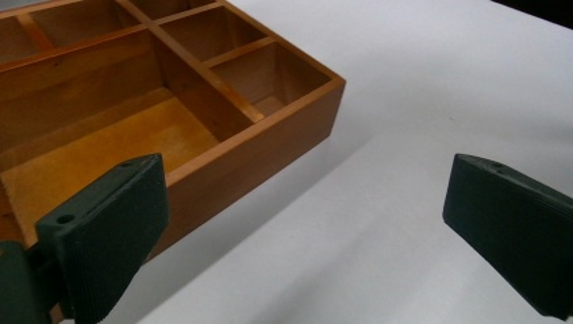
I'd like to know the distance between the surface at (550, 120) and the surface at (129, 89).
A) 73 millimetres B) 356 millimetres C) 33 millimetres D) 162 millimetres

B

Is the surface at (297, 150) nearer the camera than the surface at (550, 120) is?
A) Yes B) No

A

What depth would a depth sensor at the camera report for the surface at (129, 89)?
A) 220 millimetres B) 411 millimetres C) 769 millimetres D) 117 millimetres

A

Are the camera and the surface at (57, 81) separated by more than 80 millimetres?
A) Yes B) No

A

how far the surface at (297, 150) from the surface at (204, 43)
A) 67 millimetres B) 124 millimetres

B

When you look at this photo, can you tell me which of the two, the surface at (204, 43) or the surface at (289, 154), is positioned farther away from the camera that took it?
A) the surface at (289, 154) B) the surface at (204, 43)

B

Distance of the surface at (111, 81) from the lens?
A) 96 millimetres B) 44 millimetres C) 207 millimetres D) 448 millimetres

C

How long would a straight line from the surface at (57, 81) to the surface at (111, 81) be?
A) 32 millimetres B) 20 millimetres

A

